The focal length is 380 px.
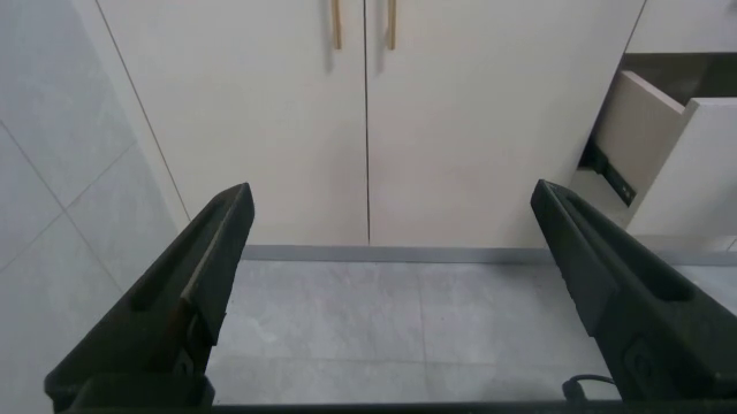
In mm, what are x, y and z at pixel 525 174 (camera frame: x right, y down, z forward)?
(279, -67, 662)

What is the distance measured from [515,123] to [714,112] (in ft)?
0.791

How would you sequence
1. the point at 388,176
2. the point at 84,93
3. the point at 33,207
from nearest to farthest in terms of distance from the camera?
the point at 33,207, the point at 84,93, the point at 388,176

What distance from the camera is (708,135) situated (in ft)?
1.401

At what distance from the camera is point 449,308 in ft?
2.655

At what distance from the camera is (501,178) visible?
67.0 cm

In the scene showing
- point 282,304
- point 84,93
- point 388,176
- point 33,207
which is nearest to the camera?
point 33,207

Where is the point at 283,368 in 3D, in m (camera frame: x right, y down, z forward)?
(-0.160, 0.301, 0.726)

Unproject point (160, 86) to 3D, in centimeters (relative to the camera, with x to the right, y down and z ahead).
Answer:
(-31.6, -19.3, 57.5)

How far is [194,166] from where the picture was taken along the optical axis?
670mm

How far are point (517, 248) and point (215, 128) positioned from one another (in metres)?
0.676

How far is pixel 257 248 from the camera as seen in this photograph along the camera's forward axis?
89.4cm

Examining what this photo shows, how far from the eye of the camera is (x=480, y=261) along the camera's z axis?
893 mm

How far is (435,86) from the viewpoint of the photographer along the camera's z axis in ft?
1.850

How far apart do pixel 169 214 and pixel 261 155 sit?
0.805 feet

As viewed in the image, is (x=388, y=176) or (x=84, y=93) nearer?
(x=84, y=93)

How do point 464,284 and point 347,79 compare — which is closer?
point 347,79

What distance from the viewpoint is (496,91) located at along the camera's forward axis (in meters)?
0.565

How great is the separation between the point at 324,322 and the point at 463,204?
0.378 m

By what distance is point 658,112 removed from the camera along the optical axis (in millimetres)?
476

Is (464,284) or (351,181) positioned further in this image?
(464,284)

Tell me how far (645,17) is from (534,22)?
0.143m

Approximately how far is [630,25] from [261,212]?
65.7 cm
